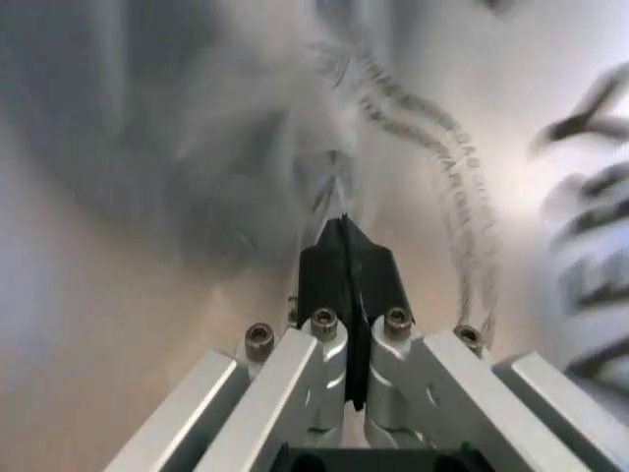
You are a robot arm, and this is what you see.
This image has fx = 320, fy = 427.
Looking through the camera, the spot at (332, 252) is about 120 millimetres away.
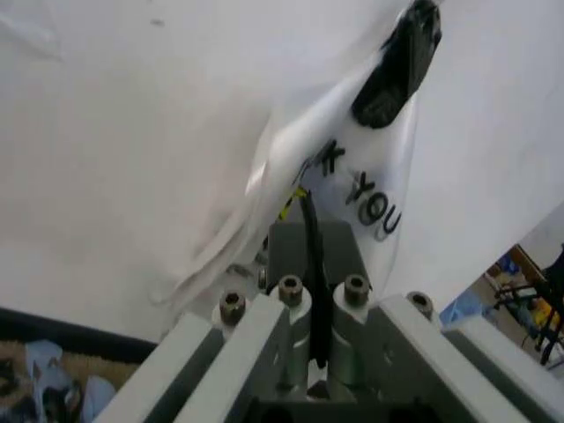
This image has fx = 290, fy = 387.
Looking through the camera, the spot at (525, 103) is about 431 millimetres away.
